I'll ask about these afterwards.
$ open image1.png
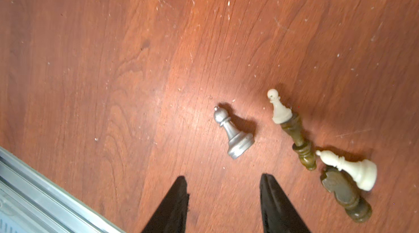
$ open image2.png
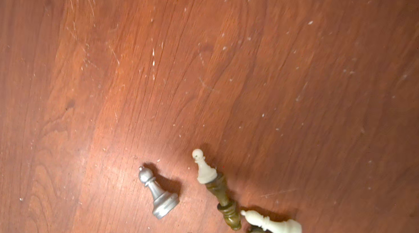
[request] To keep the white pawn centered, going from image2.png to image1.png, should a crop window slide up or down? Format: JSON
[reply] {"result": "up"}
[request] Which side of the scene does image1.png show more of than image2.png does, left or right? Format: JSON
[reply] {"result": "left"}
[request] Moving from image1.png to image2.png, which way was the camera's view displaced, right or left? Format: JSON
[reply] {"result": "right"}
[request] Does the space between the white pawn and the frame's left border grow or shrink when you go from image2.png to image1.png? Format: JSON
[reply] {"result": "grow"}
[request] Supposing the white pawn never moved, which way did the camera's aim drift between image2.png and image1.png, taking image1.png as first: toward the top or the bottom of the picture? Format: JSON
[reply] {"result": "the top"}
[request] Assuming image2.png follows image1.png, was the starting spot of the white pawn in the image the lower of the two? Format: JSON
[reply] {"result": "no"}
